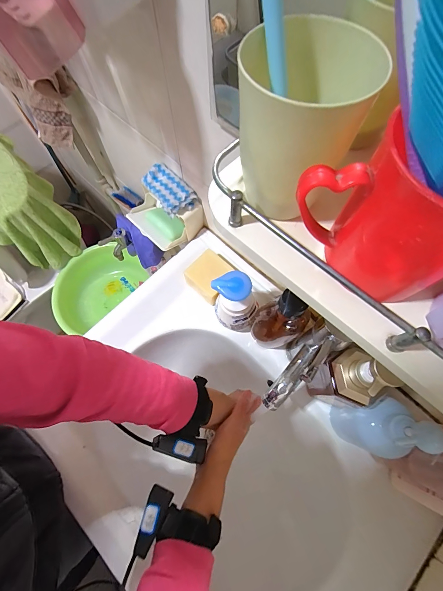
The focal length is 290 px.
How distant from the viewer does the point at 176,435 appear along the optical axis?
1.267 ft

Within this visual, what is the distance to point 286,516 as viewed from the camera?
1.562 ft

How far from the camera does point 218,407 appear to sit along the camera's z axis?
422 millimetres

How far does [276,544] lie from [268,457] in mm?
124

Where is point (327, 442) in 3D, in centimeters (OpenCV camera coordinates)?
(18.6, 25.8, 50.4)

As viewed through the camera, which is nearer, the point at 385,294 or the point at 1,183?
the point at 385,294

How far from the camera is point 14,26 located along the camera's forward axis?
24.0cm

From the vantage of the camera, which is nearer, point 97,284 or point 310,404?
point 310,404

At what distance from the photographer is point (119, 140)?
24.04 inches

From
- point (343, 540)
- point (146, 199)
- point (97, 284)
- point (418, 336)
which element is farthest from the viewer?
point (97, 284)

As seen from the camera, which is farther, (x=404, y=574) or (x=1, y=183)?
(x=1, y=183)

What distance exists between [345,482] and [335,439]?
0.065m

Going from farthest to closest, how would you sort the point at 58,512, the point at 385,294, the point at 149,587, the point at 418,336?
the point at 58,512, the point at 149,587, the point at 385,294, the point at 418,336

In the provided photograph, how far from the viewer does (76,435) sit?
47.1cm

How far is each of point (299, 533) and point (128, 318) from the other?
1.492 ft

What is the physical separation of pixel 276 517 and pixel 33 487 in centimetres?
37.3

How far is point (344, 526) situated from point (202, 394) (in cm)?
30.9

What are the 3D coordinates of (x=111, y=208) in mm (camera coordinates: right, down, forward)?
(-498, -392, 1295)

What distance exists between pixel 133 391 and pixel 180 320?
0.227 metres

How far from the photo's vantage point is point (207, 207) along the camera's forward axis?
0.526 metres

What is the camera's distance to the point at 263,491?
0.513 metres

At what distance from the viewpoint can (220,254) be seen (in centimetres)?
56.5

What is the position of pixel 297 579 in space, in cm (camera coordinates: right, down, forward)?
(11.1, 41.5, 41.9)
